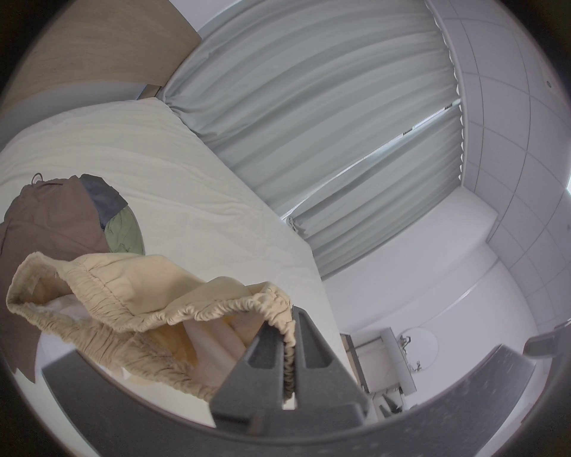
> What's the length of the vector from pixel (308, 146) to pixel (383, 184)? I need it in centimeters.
Around 88 cm, point to point.
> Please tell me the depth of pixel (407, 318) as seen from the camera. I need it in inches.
68 in, roughly.
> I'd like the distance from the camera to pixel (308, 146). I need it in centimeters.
It's about 109 cm away.
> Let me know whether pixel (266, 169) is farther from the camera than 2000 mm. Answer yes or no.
No.
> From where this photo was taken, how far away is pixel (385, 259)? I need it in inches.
About 76 in.
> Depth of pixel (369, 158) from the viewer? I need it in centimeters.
121 cm, roughly.
